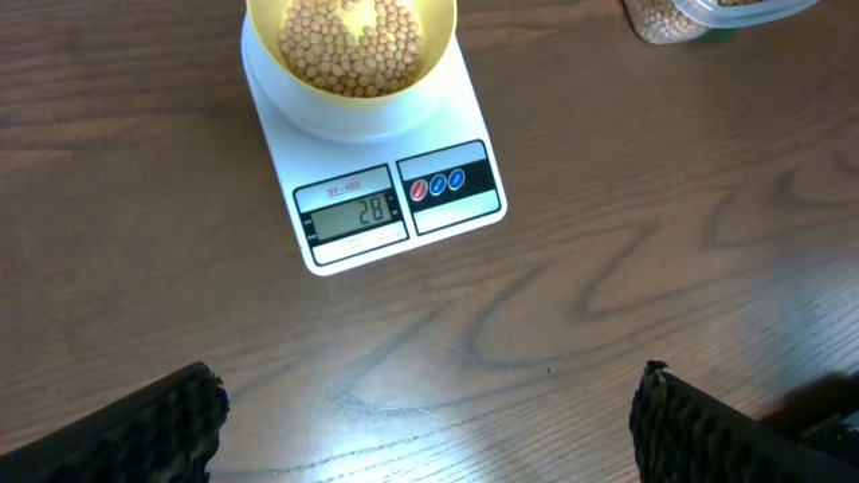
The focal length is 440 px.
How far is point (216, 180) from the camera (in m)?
0.303
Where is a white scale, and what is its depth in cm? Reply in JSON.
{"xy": [383, 196], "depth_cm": 30.6}
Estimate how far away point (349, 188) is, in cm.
30.0
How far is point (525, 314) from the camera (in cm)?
33.9
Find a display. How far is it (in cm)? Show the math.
Pixel: (363, 213)
Endpoints: (315, 227), (386, 206)
Apparent size = √((386 − 315)² + (227 − 206)²) = 74 px
Actual size ≈ 5.0 cm
Depth = focal length × actual size / apparent size = 440 × 5.0 / 74 = 29.7 cm
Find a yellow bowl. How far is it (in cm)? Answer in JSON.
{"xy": [439, 22], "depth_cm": 27.7}
